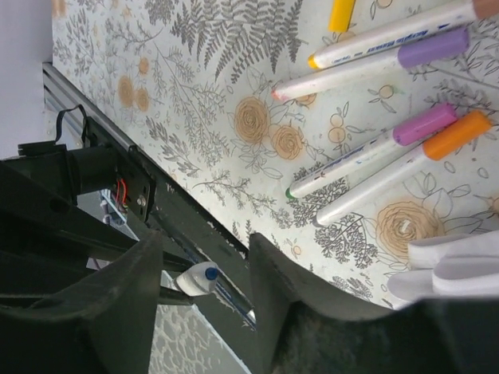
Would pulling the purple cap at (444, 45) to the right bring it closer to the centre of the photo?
no
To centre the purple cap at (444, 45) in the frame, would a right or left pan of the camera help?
right
